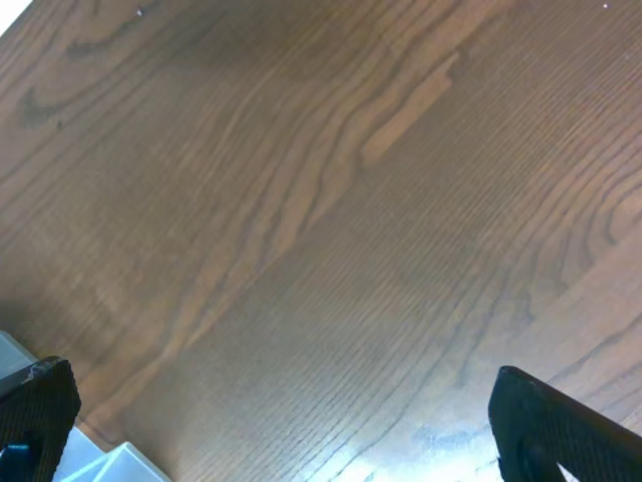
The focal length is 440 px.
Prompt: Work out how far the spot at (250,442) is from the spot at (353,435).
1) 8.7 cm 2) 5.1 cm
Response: 1

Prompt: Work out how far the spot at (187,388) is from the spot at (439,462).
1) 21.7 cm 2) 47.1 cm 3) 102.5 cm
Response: 1

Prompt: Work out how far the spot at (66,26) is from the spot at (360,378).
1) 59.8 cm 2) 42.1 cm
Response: 2

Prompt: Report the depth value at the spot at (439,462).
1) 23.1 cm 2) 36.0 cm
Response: 2

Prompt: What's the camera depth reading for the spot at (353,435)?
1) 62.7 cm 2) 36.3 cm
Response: 2

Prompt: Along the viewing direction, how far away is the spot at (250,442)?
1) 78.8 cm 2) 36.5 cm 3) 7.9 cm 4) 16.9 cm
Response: 2

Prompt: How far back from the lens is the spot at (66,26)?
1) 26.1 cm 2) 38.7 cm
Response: 2

